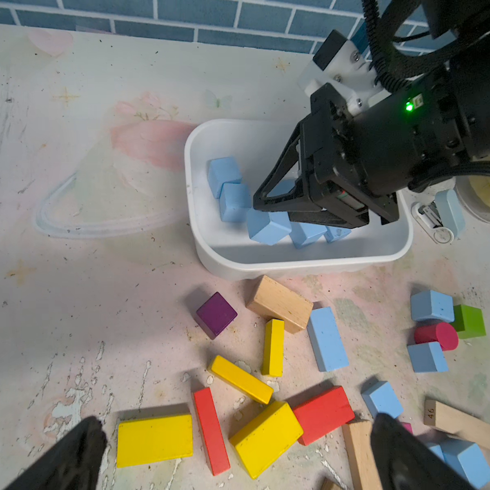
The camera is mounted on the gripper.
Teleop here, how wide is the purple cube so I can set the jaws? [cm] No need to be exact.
3cm
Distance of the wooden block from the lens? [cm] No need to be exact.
28cm.
